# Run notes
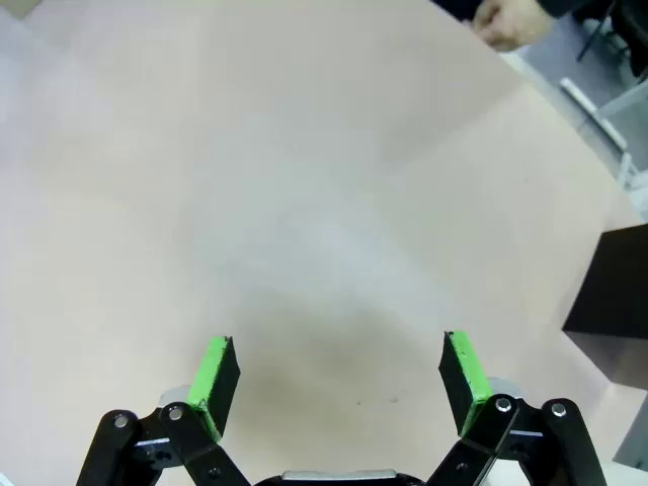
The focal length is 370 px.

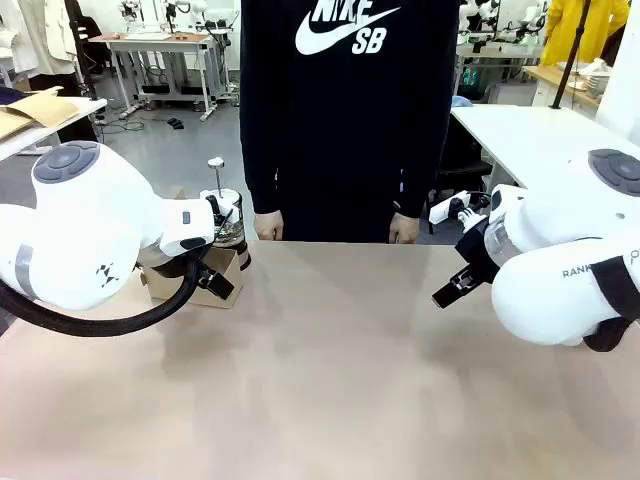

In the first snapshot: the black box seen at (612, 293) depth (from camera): 24.3 cm.
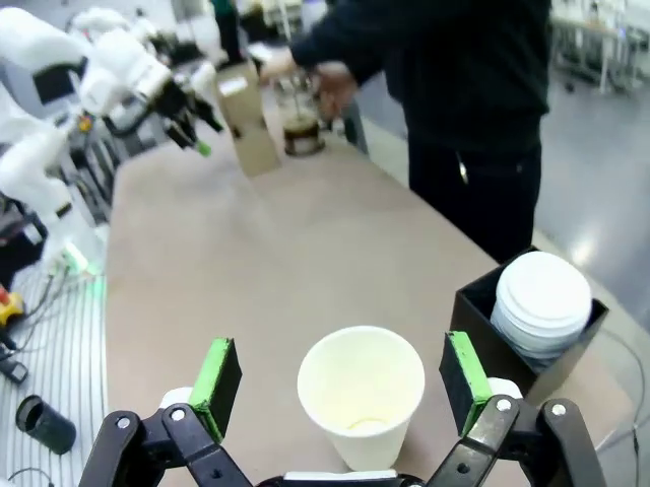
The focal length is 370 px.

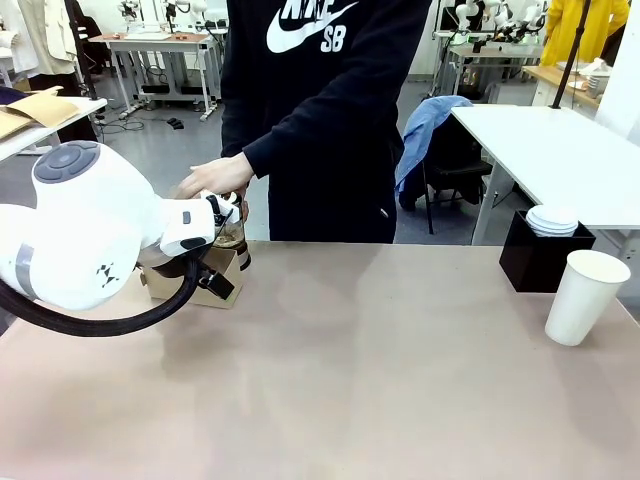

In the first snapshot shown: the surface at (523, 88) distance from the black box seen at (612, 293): 20.3 cm.
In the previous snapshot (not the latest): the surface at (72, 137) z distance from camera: 195.8 cm.
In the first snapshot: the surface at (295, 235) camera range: 25.3 cm.
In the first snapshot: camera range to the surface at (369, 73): 27.1 cm.
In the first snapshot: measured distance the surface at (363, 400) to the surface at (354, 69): 25.2 cm.
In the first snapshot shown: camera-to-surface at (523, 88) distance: 29.3 cm.
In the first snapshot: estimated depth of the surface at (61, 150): 23.3 cm.
